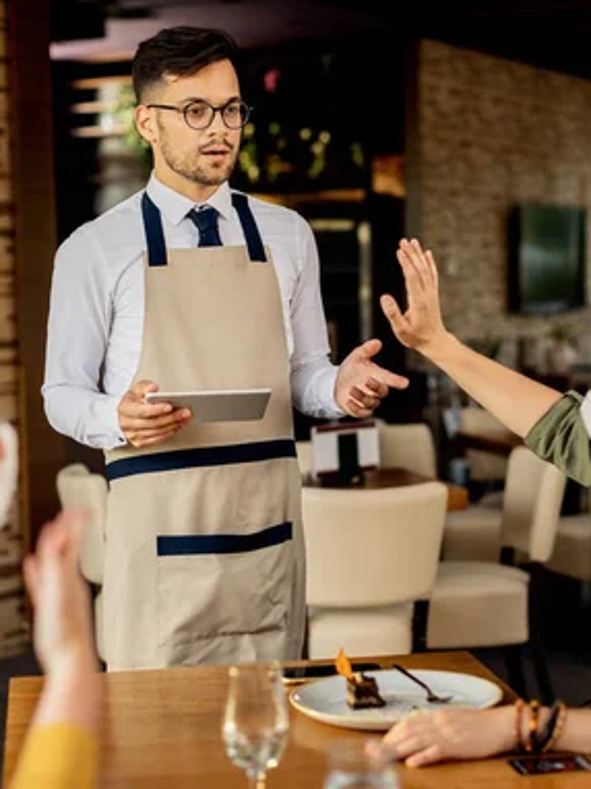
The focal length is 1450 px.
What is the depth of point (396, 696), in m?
2.10
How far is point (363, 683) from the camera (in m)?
2.07
